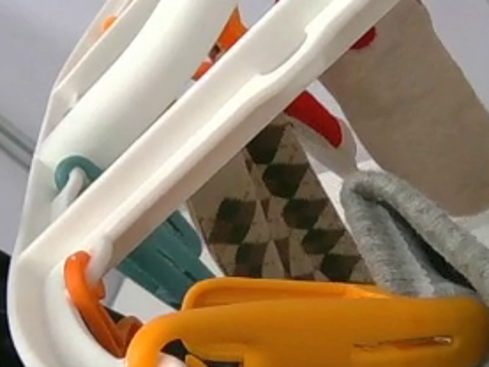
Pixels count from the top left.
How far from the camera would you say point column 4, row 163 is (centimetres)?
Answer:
~98.6 centimetres.
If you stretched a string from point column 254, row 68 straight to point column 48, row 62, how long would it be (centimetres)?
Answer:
~76.9 centimetres.
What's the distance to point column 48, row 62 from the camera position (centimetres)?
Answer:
~84.1 centimetres.
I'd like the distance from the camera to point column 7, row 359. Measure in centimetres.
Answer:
~16.3 centimetres.
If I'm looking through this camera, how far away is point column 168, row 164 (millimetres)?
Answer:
~123 millimetres.
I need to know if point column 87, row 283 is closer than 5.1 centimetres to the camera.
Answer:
Nope.
